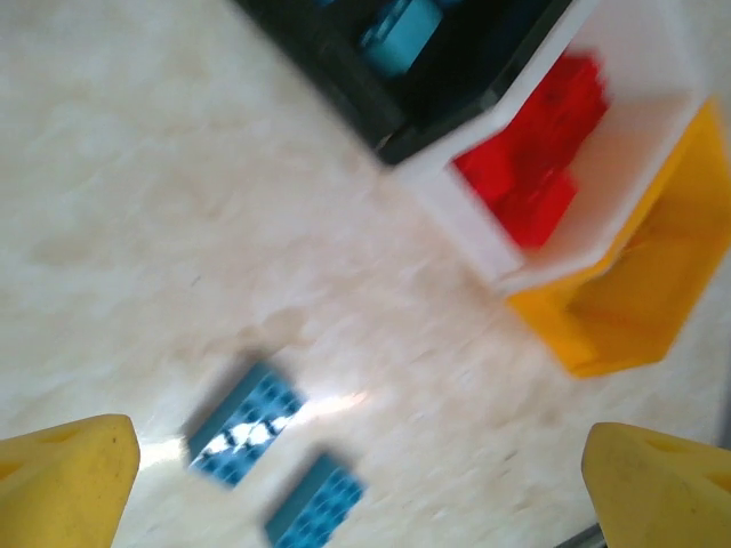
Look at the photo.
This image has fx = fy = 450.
Q1. please estimate depth for the white bin at 457,223
I need it in mm. Answer in JSON.
A1. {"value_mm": 263}

Q2. the depth at the surface at 623,520? I need it in mm. Answer in JSON.
A2. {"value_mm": 81}

Q3. checking depth order, the surface at 98,338 or the surface at 354,171 nearer the camera? Answer in JSON.
A3. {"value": "surface at 98,338"}

Q4. Let me know the depth of the surface at 624,212. I need it in mm. Answer in JSON.
A4. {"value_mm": 268}

Q5. please estimate depth for the surface at 448,67
I need it in mm. Answer in JSON.
A5. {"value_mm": 237}

Q6. Give me the direct distance from the white bin at 457,223 to the surface at 120,399. I need it in mm. Answer in JSON.
A6. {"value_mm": 206}

Q7. Let me check the distance from the surface at 623,520 to the surface at 354,171. I need it in mm. Answer in JSON.
A7. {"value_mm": 219}

Q8. Is the surface at 120,399 nearer to the point the photo was taken from than the surface at 653,137? Answer in JSON.
A8. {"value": true}

